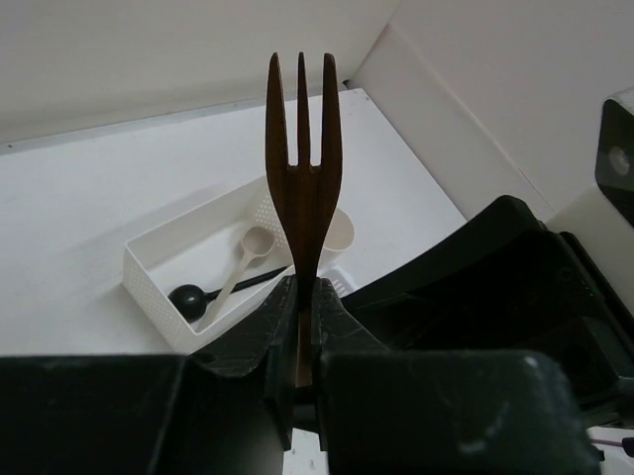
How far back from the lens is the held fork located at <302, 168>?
About 12.3 cm.
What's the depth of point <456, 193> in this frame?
Maybe 81.7 cm.
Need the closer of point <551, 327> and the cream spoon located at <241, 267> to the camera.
Point <551, 327> is in front.
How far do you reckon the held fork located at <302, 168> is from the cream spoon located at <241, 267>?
~40.7 cm
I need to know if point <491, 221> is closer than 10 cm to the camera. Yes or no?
No
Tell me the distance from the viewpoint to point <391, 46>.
Around 79.5 cm.
